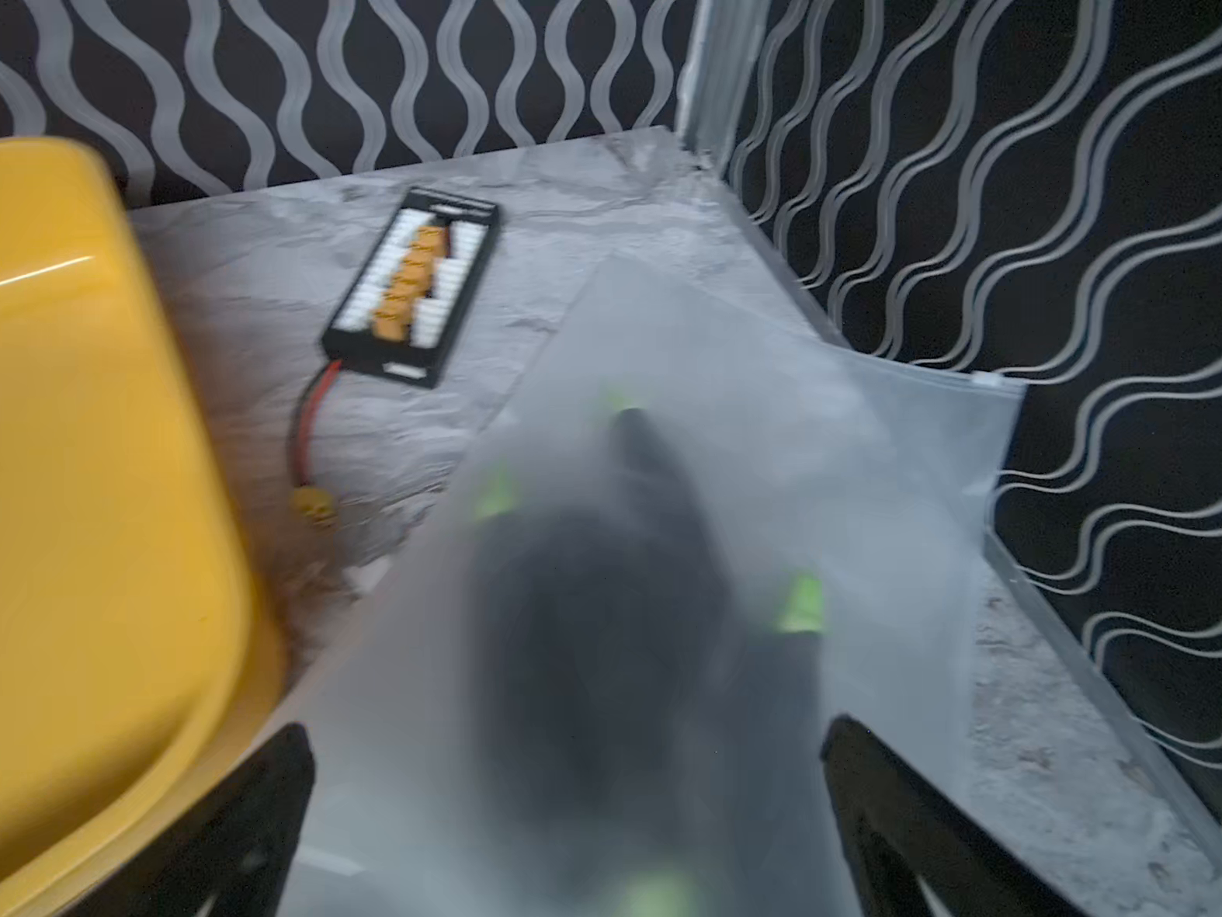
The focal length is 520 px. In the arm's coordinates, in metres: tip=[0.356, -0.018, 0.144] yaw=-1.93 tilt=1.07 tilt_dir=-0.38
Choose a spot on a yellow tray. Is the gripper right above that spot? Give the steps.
Yellow tray: pixel (67, 651)
Where the gripper would land: (561, 799)
Gap right in the image: about -0.202 m
Gap up in the image: about 0.044 m
Image right, in the arm's axes = (cos(yaw), sin(yaw)) = (cos(-1.93), sin(-1.93)) = (-0.352, -0.936)
Image up, in the arm's axes = (-sin(yaw), cos(yaw)) = (0.936, -0.352)
Move = gap right * image right + gap up * image up = -0.202 * (-0.352, -0.936) + 0.044 * (0.936, -0.352) = (0.112, 0.174) m
Goal = tip + move = (0.356, -0.018) + (0.112, 0.174) = (0.468, 0.156) m
Length of the move = sqrt(0.112^2 + 0.174^2) = 0.207 m
Lined up (within 0.02 m)? 0.207 >= 0.02, so no
